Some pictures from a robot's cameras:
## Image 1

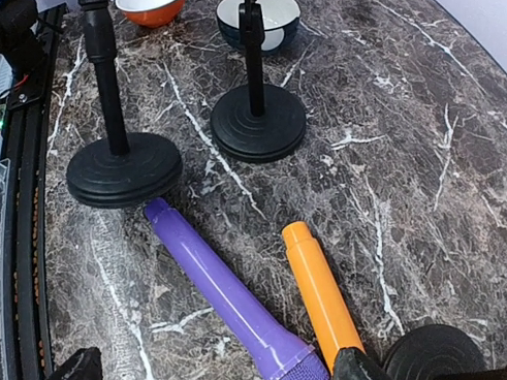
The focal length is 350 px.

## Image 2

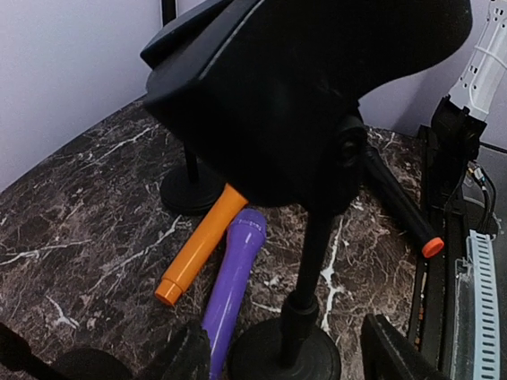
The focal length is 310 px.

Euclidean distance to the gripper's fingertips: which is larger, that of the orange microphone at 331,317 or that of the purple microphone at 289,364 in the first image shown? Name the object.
The orange microphone
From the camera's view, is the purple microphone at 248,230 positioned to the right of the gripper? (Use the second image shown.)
Nope
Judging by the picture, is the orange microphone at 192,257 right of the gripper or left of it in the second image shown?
Left
